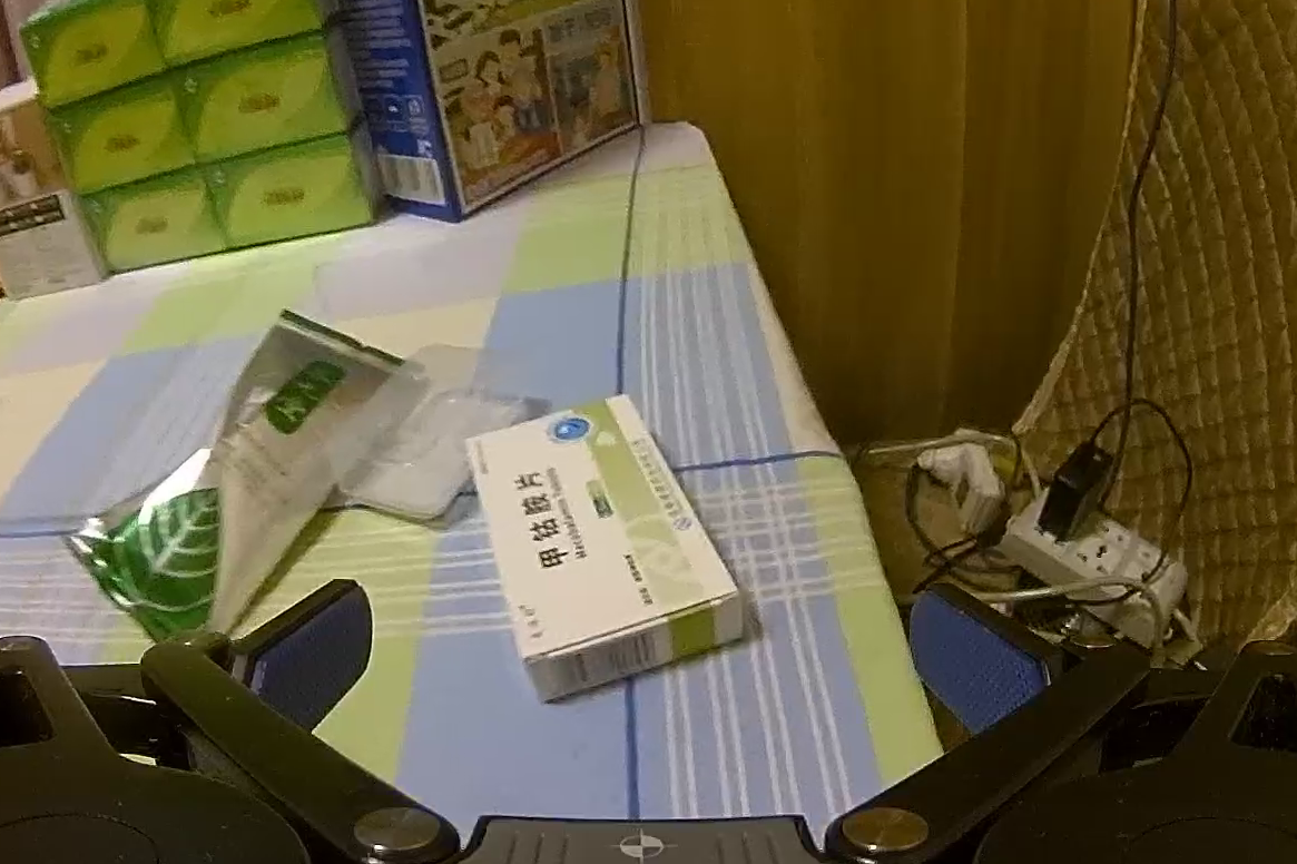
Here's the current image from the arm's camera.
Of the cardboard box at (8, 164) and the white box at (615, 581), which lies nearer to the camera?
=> That would be the white box.
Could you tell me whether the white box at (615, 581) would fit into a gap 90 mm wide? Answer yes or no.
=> yes
